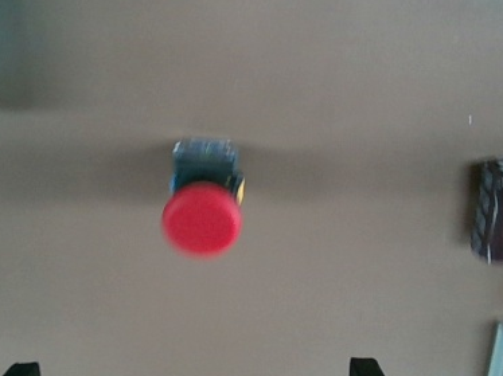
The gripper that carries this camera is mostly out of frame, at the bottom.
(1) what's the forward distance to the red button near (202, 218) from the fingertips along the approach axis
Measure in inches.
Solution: 4 in
